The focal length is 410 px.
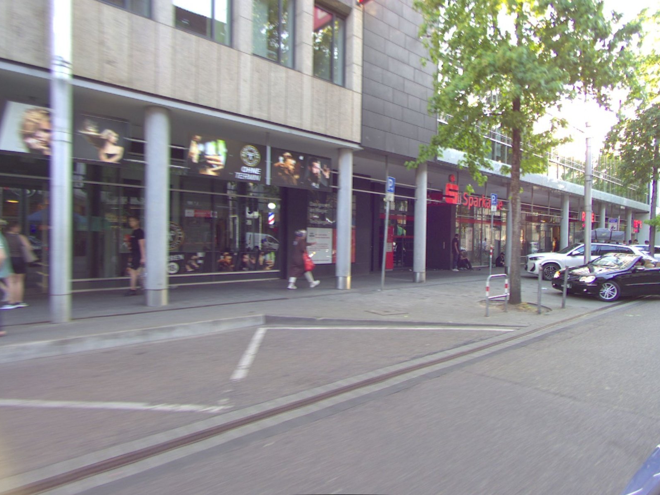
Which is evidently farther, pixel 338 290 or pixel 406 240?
pixel 406 240

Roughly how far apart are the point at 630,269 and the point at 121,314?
12963mm

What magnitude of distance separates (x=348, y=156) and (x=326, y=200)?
3.54 metres

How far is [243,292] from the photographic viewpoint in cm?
1022

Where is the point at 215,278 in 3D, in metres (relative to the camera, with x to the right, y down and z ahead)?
(-3.45, 0.90, 12.46)

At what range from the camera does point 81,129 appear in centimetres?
741

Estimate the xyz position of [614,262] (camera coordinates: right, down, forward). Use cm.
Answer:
(933, 49, 1316)

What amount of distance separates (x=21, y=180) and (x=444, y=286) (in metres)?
11.3

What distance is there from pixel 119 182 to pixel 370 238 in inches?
358

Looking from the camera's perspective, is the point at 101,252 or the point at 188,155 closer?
the point at 188,155

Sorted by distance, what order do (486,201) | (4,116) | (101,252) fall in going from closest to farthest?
(4,116) < (101,252) < (486,201)

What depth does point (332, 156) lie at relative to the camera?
13100 mm

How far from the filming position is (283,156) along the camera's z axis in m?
10.2

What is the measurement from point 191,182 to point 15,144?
933cm

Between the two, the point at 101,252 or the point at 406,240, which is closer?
the point at 101,252

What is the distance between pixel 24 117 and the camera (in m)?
6.93

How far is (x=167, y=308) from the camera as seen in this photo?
8020 mm

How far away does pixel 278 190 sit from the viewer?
1392 centimetres

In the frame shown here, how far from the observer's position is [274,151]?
10018 mm

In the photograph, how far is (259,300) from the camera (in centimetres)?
903

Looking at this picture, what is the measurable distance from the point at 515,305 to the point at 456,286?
9.76ft

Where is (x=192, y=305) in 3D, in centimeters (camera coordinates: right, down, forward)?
(-275, 112, 829)

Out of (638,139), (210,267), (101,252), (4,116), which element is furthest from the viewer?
(638,139)
